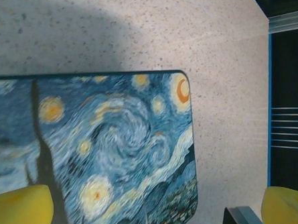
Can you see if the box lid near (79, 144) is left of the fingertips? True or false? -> true
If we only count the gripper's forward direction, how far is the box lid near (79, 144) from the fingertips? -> approximately 4.4 cm
